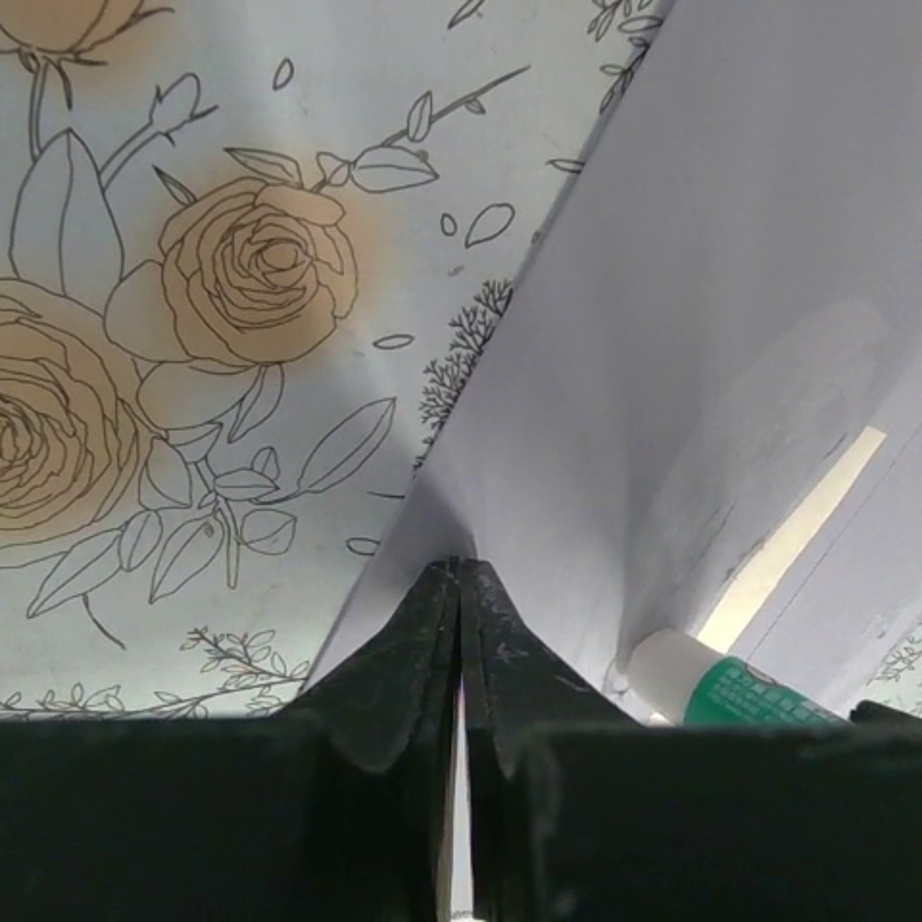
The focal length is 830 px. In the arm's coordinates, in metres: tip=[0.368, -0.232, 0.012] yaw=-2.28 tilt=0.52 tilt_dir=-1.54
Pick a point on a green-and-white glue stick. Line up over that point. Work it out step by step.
Green-and-white glue stick: pixel (702, 686)
Where the gripper would land: (453, 565)
Offset right in the image ≈ 0.043 m
Offset up in the image ≈ -0.027 m
Image right, in the arm's axes = (cos(yaw), sin(yaw)) = (cos(-2.28), sin(-2.28)) = (-0.651, -0.759)
Image up, in the arm's axes = (-sin(yaw), cos(yaw)) = (0.759, -0.651)
Move = offset right × image right + offset up × image up = 0.043 × (-0.651, -0.759) + (-0.027) × (0.759, -0.651) = (-0.048, -0.015) m
Target = tip + move = (0.368, -0.232) + (-0.048, -0.015) = (0.320, -0.247) m
Length of the move = √((-0.048)² + (-0.015)²) = 0.050 m
Lined up already (within 0.02 m)? 0.050 ≥ 0.02, so no
